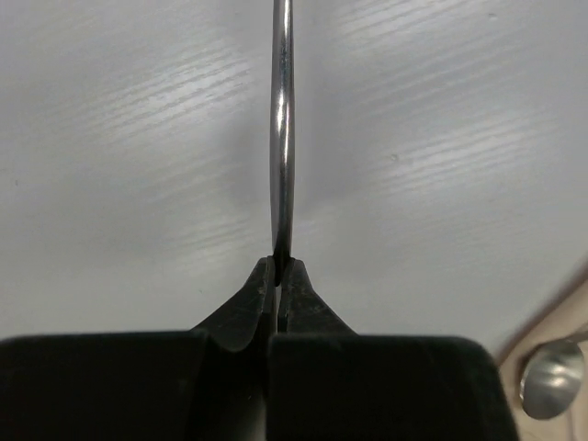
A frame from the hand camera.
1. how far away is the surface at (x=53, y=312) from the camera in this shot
Along the camera's viewing axis, the surface at (x=53, y=312) is 7.7 in out.
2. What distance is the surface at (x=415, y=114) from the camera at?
From where the picture was taken, the surface at (x=415, y=114) is about 6.2 in away.
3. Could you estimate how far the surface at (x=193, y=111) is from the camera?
The camera is separated from the surface at (x=193, y=111) by 6.0 in.
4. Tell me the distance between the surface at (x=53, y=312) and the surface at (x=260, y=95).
Going straight from the surface at (x=53, y=312) to the surface at (x=260, y=95) covers 6.4 in.
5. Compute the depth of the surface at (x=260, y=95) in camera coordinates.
Relative to the camera, the surface at (x=260, y=95) sits at a depth of 5.9 in.
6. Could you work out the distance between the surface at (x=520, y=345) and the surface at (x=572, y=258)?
A string stretched from the surface at (x=520, y=345) to the surface at (x=572, y=258) would measure 2.4 in.
